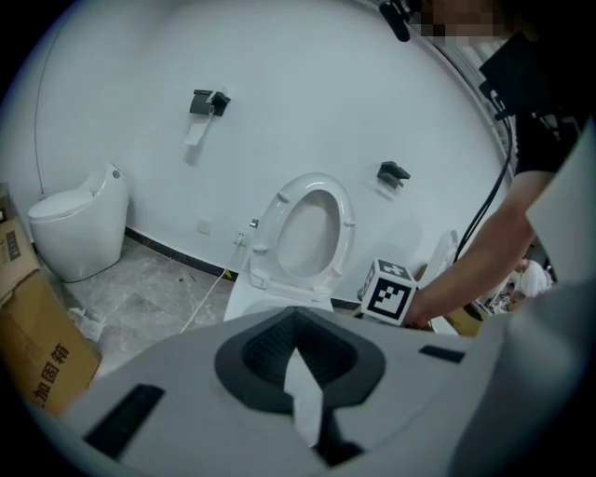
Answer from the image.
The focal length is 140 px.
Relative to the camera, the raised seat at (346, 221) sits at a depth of 492 mm.
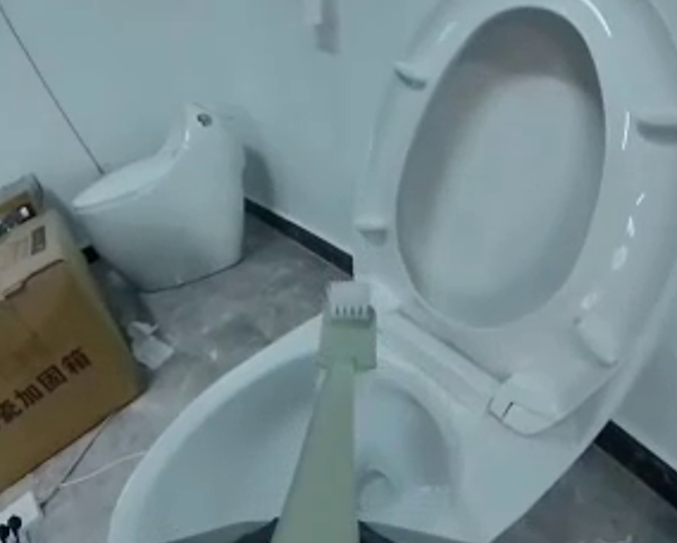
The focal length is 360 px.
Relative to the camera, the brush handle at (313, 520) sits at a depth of 87 mm.
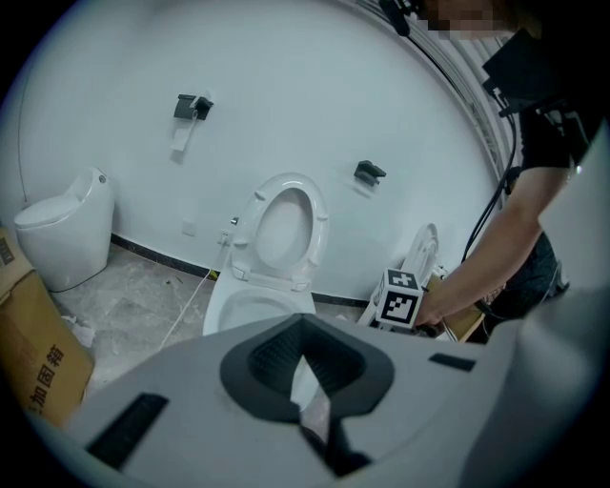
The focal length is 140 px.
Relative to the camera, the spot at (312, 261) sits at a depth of 578 mm.
